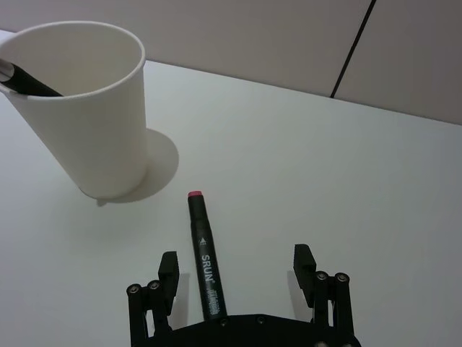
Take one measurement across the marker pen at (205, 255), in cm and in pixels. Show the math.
Actual size ≈ 1.5 cm
Edge pixels: (195, 257), (215, 254)
Size in the image = √((215 - 195)² + (257 - 254)²) = 20 px
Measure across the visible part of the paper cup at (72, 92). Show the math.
Actual size ≈ 11.6 cm
Edge pixels: (71, 22), (74, 181)
Size in the image = √((74 - 71)² + (181 - 22)²) = 159 px
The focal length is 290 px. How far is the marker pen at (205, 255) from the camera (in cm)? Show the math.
Distance from the camera = focal length · actual size / size in the image = 290 · 1.5 / 20 = 21.8 cm
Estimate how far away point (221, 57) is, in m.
0.354
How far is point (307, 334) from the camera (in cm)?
10.0
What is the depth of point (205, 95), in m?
0.347
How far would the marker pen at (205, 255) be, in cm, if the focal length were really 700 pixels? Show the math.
Distance from the camera = focal length · actual size / size in the image = 700 · 1.5 / 20 = 52.5 cm
